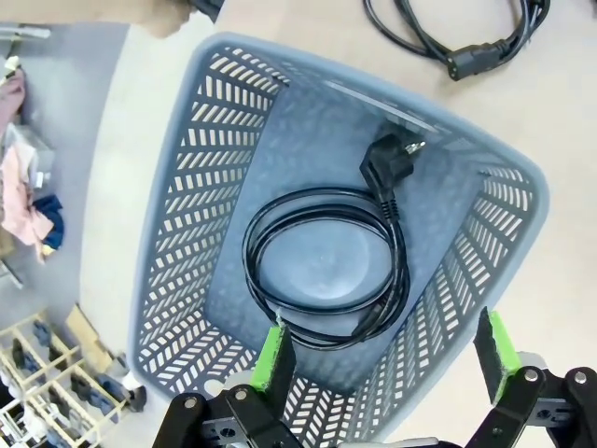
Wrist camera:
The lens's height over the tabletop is 30.0 cm.
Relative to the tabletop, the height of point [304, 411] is 5.0 cm.
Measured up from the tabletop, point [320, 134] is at 0.0 cm.
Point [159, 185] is 12.2 cm above the tabletop.
